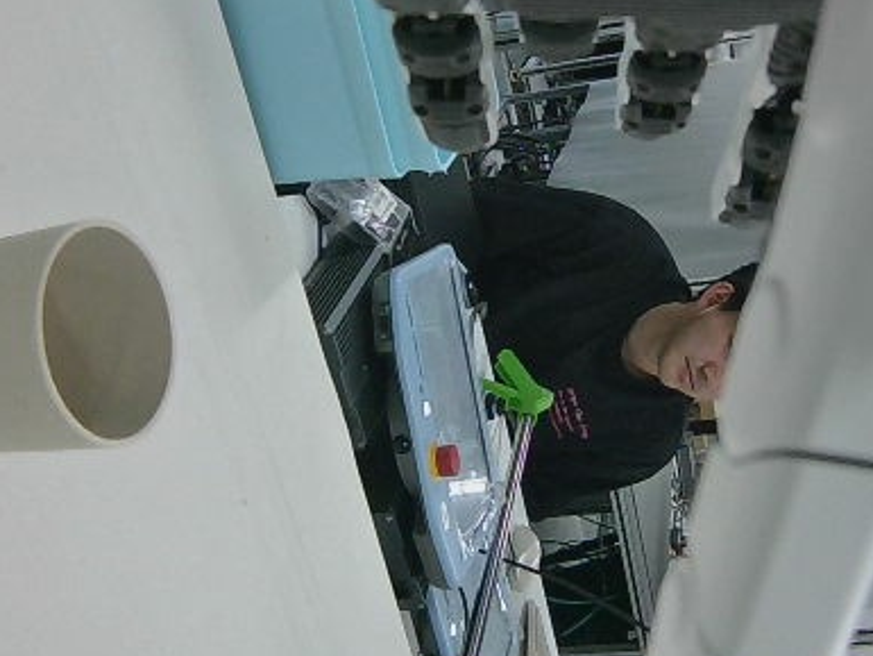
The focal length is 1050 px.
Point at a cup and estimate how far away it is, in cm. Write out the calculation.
Pixel: (23, 341)
Edge pixels: (1, 239), (1, 450)
Size in the image = 450 − 239 = 211 px
Physical size ≈ 7.0 cm
Depth = focal length × physical size / size in the image = 1050 × 7.0 / 211 = 34.8 cm
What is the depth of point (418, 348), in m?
0.94
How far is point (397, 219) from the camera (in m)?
1.03
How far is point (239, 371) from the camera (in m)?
0.65
